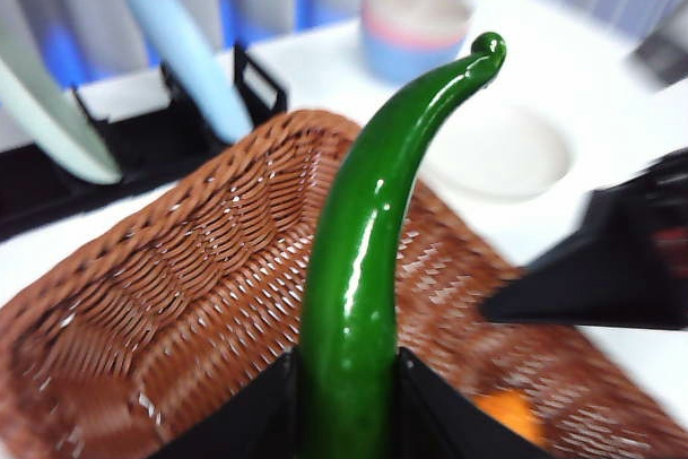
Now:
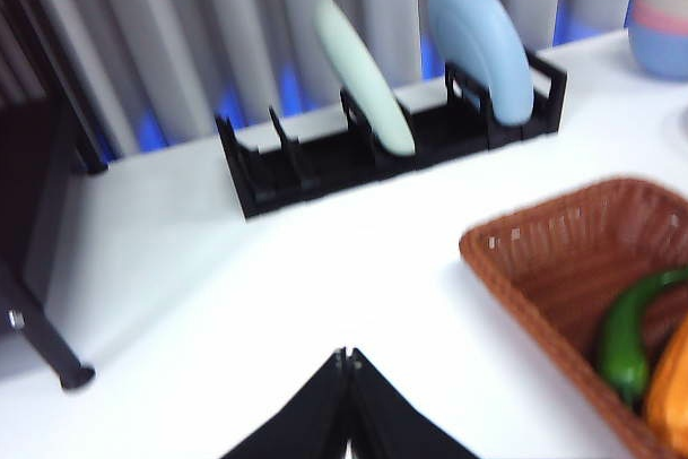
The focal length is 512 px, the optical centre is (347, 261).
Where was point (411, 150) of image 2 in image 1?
[116, 178]
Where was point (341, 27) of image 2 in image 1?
out of view
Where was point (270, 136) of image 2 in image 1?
out of view
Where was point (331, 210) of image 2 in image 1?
[16, 258]
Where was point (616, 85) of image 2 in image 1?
[348, 87]
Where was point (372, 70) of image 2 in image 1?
[30, 103]
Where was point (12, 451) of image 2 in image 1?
out of view
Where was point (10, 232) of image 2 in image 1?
out of view
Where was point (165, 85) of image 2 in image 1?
out of view
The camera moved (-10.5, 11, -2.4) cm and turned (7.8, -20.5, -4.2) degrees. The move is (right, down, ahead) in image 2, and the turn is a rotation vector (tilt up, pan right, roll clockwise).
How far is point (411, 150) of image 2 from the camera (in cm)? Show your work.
Match in image 1: (116, 178)
Lens distortion: small
Without the rotation = (116, 178) rotated by (-7.8, 20.5, 4.2) degrees = (318, 244)
Disparity in y = 244 - 150 = 94 px
Pixels from centre = 244 - 261 = -17 px
Depth = (focal length · move down - pixels from centre · move ahead) / disparity = (512 · 11 - (-17) · (-2.4)) / 94 = (5632 - 40.8) / 94 = 5591.2 / 94 = 59.5 cm
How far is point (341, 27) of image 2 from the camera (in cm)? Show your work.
Match in image 1: out of view, so can't triangulate
Depth ≈ 49.4 cm
